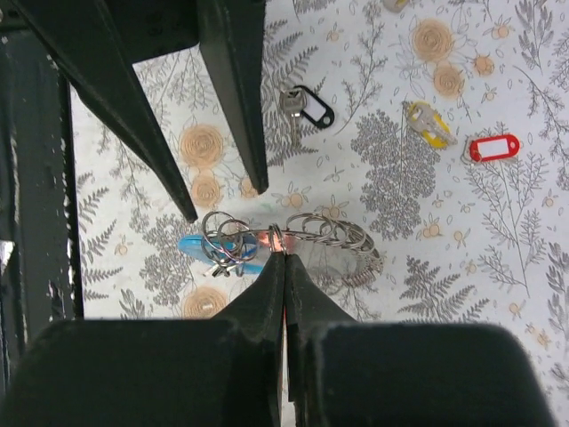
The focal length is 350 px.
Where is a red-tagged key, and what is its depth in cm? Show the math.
Location: (500, 147)
Edge pixels: (492, 137), (496, 159)
Apparent size = √((496 - 492)² + (159 - 137)²) = 22 px
True size ≈ 2.1 cm
Depth = focal length × true size / apparent size = 350 × 2.1 / 22 = 33.4 cm
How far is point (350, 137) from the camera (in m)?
0.320
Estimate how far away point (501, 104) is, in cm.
32.8
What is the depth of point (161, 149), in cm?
12.5
